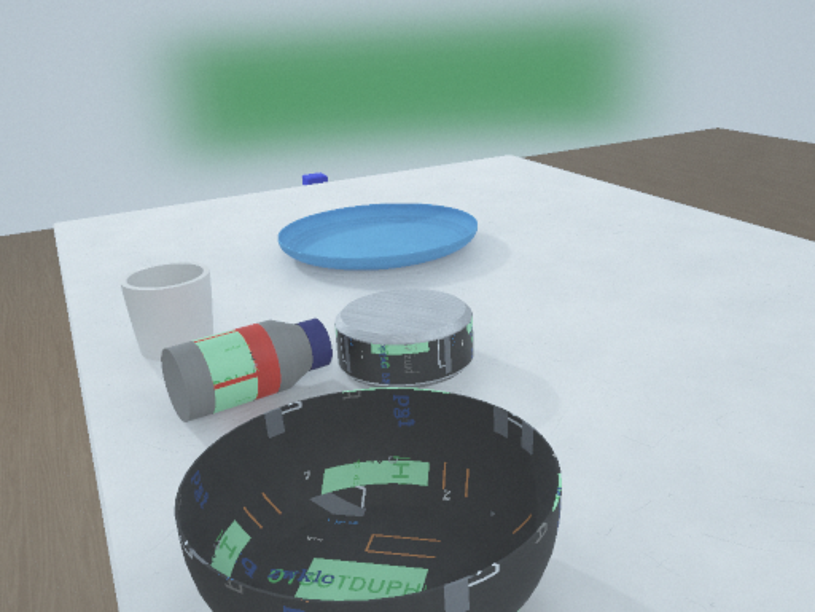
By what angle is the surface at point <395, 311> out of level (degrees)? 0
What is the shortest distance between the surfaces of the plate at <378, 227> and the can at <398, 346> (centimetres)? 12.2
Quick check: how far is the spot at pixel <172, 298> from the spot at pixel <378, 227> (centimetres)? 31.9
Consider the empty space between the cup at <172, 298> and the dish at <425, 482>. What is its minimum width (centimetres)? 19.6
